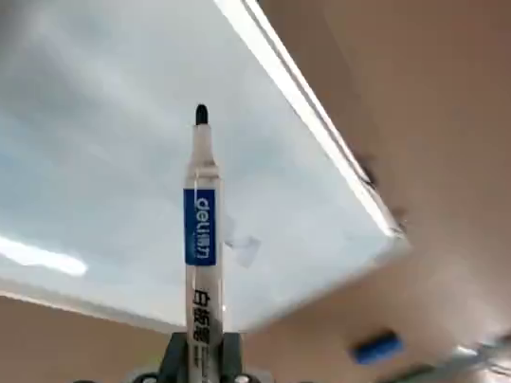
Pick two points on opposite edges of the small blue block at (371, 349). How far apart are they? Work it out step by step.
Physical span ≈ 10.2 cm
Endpoints: (351, 358), (400, 338)
Span in the image = √((400 - 351)² + (358 - 338)²) = 53 px
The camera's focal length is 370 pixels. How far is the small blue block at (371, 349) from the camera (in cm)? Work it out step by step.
Distance = focal length × physical span / span in the image = 370 × 10.2 / 53 = 71.2 cm
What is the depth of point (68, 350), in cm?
43.0
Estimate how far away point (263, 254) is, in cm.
36.7
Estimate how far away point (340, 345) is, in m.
0.663
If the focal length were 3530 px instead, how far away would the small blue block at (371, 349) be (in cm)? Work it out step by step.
Distance = focal length × physical span / span in the image = 3530 × 10.2 / 53 = 679.4 cm
